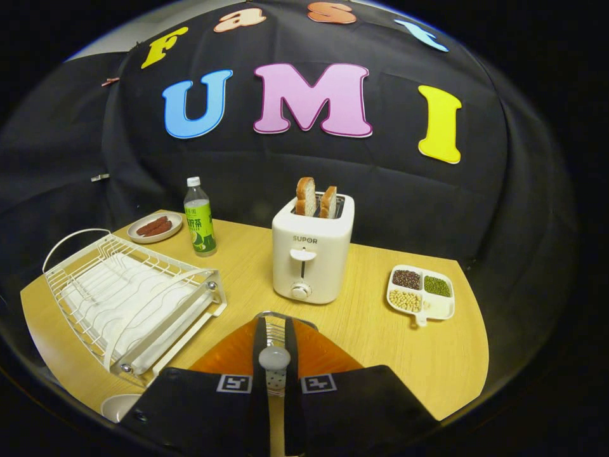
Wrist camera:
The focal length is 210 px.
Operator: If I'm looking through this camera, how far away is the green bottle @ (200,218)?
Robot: 40.7 centimetres
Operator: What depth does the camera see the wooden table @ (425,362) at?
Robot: 20.7 centimetres
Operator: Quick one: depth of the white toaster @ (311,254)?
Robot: 28.3 centimetres
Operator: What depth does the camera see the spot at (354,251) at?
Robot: 52.2 centimetres
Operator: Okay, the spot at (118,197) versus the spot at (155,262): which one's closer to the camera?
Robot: the spot at (155,262)
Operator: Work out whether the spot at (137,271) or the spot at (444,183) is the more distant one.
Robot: the spot at (444,183)
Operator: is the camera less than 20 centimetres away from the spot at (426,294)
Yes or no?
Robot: no
